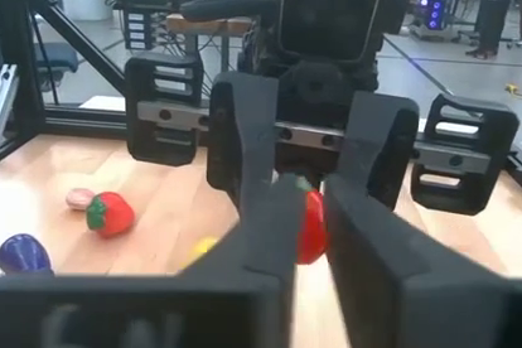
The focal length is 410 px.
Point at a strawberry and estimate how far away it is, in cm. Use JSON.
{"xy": [109, 212], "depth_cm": 40.2}
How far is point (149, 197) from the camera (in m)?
0.49
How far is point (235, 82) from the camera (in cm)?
17.9
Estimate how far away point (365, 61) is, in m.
0.20
